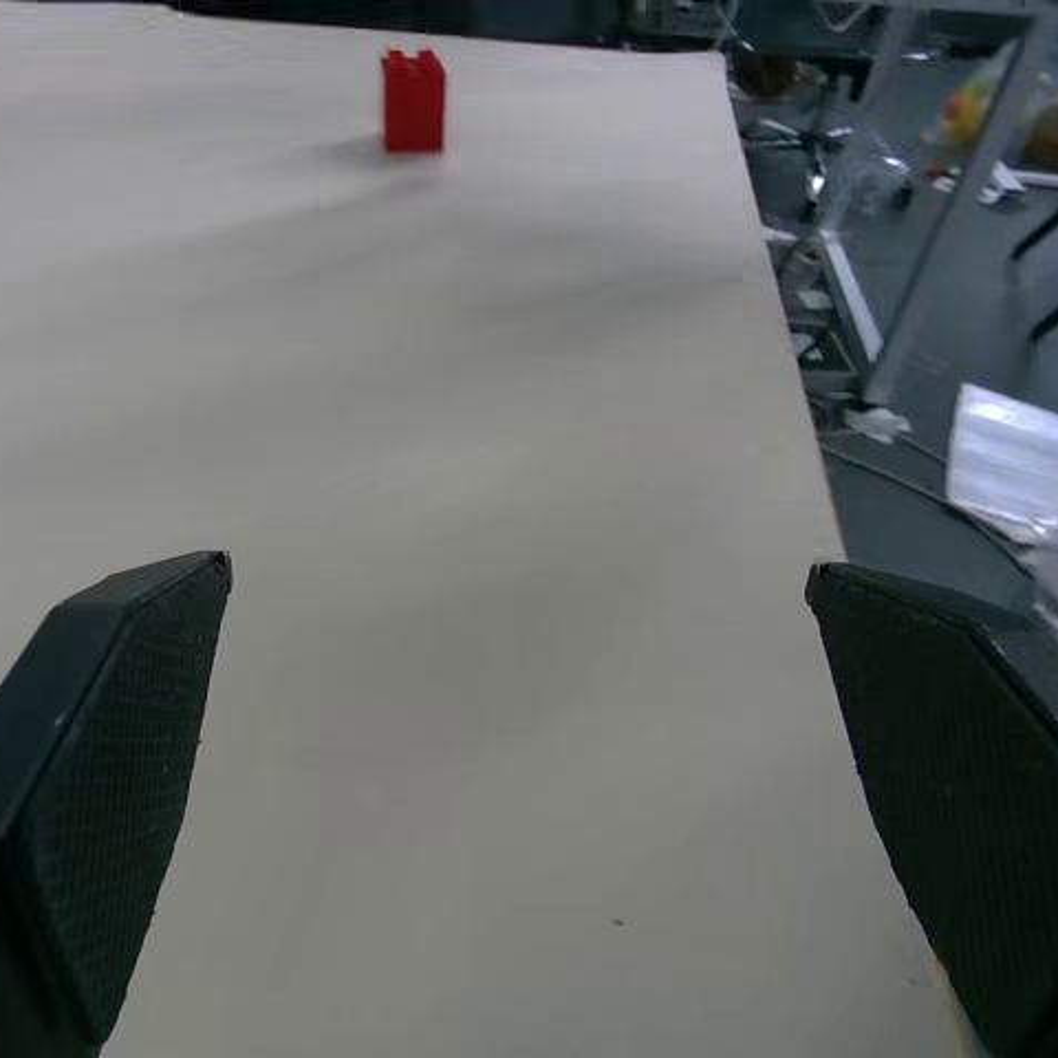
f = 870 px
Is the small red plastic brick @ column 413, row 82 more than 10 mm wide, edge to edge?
Yes
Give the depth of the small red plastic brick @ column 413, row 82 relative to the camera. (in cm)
46 cm, roughly.
